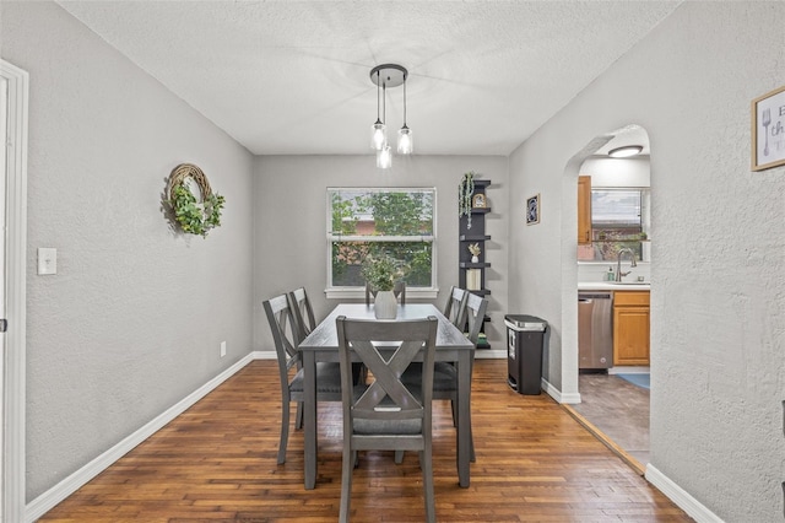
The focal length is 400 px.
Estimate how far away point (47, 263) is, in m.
1.931
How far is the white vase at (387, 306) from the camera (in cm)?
277.0
